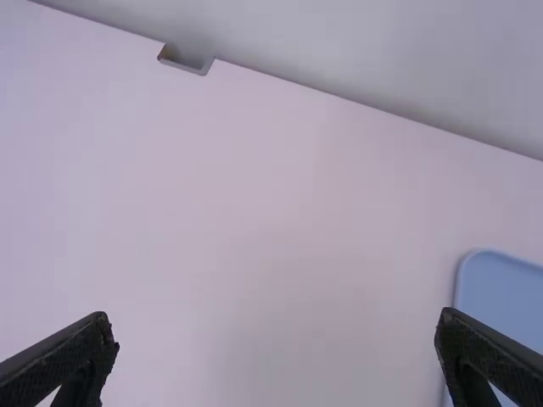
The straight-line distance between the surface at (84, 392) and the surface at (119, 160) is 30 cm.
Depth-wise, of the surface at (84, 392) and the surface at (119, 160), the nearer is the surface at (84, 392).
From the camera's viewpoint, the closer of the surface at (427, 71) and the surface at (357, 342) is the surface at (357, 342).
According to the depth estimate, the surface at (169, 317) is 29 cm from the camera.
